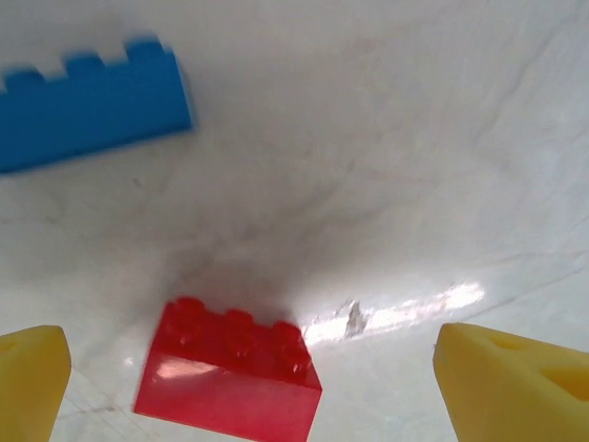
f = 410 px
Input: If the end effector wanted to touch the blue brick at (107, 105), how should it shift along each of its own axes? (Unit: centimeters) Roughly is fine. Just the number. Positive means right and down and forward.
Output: -3, -5, 3
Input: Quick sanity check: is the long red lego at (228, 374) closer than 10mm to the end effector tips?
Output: nope
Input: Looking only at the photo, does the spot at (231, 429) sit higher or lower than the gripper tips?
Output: lower
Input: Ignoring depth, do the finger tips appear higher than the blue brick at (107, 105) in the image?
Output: nope
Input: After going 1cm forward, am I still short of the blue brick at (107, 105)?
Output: yep
